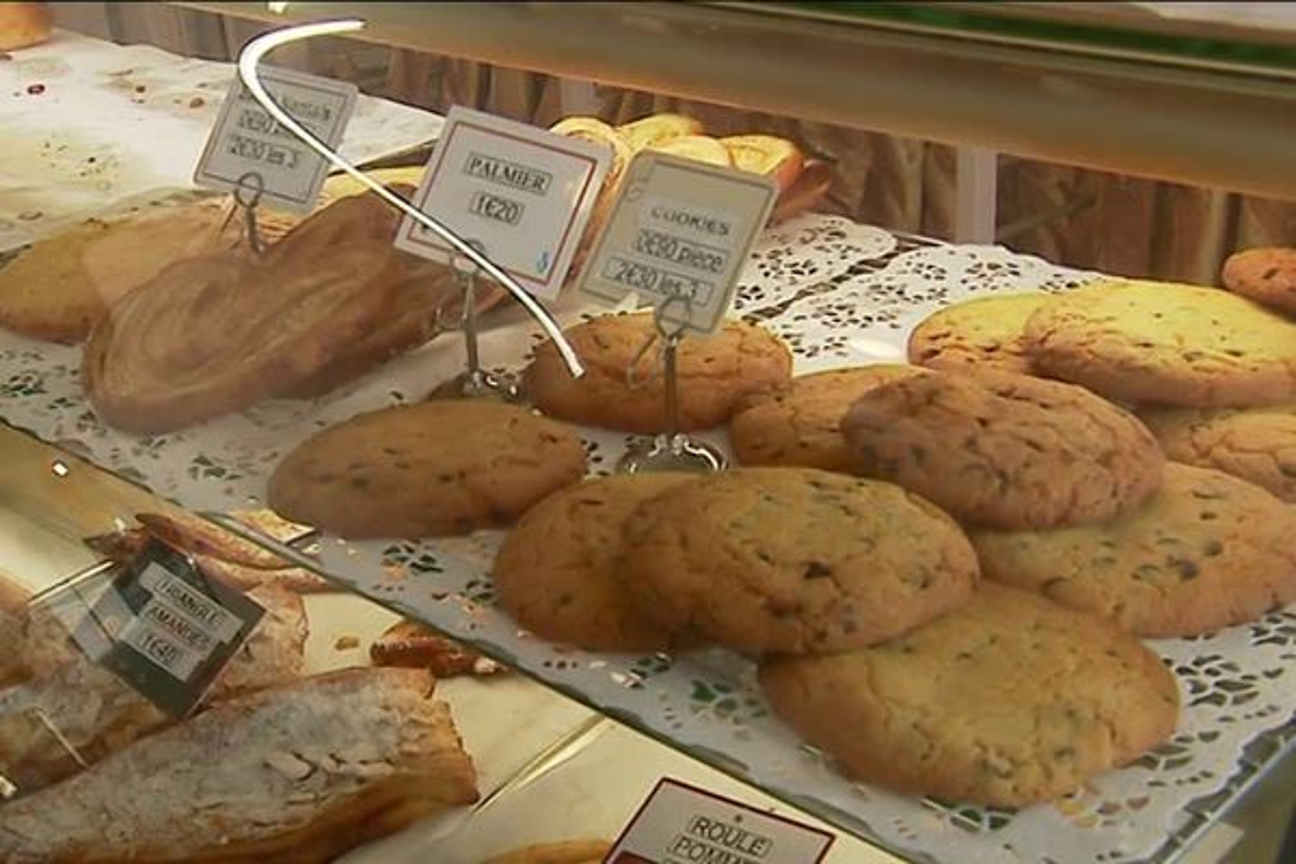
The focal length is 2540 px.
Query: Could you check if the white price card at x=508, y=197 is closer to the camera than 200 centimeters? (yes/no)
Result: yes
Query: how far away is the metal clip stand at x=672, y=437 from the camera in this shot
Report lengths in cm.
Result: 84.7 centimeters
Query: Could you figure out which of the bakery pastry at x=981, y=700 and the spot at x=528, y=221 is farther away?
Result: the spot at x=528, y=221
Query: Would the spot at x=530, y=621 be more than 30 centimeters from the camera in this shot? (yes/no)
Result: yes
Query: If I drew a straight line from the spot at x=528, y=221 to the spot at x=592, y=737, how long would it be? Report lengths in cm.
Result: 26.9 centimeters
